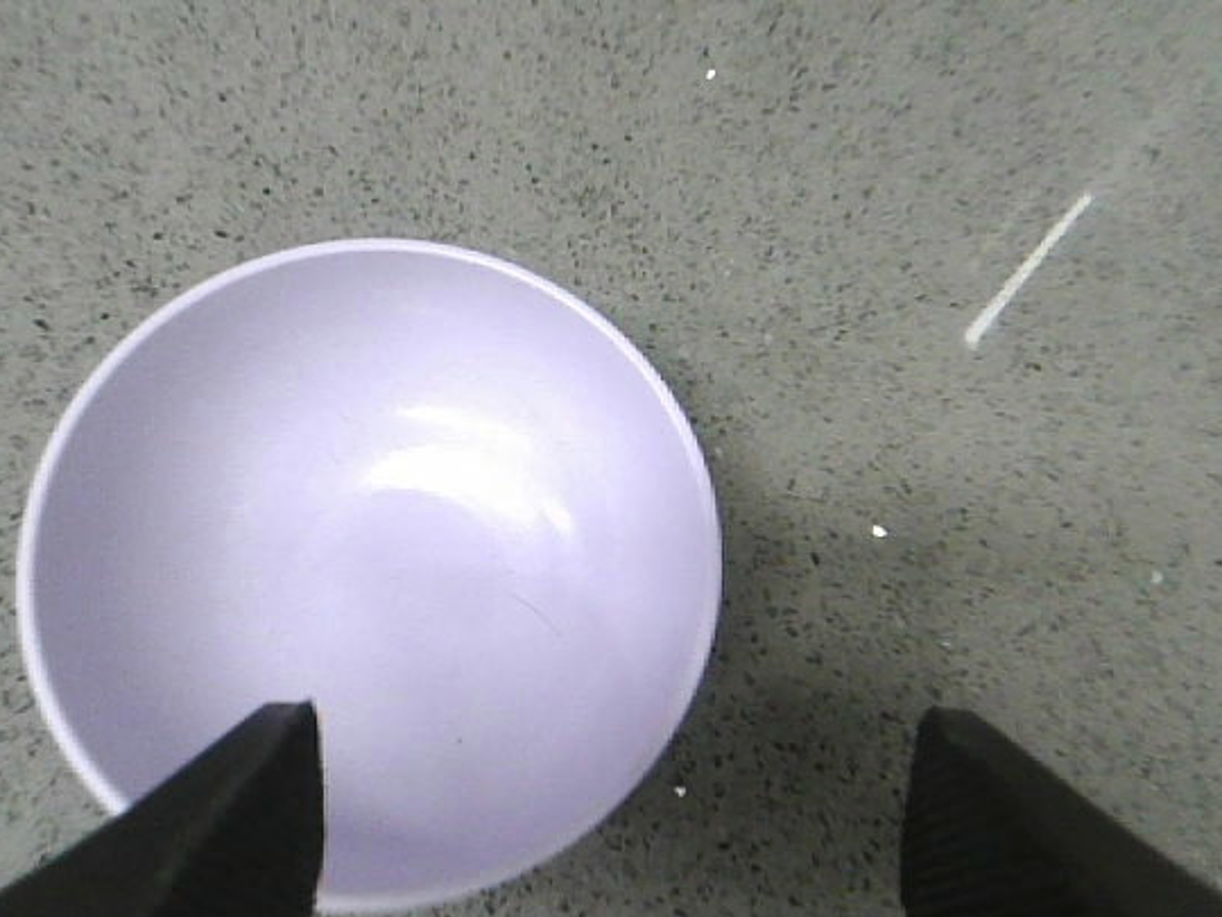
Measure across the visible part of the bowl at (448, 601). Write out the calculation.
True size ~ 13.3 cm
Edges: (63, 419), (685, 713)
Size in the image = sqrt((685 - 63)**2 + (713 - 419)**2) = 688 px
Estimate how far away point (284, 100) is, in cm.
31.1
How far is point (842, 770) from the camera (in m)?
0.28
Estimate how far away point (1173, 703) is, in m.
0.29
